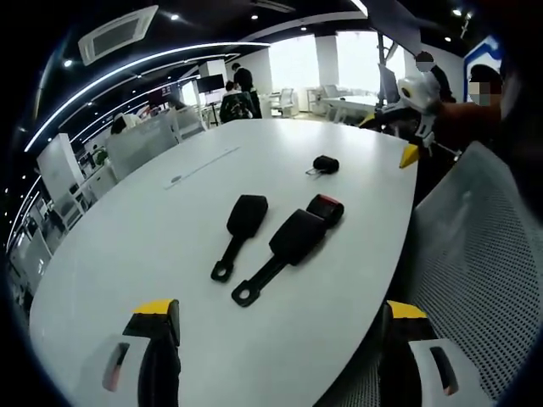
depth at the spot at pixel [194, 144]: 0.767 metres
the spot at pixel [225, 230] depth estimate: 0.293 metres
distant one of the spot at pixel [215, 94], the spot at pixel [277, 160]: The spot at pixel [215, 94]
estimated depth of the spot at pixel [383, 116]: 0.278 metres
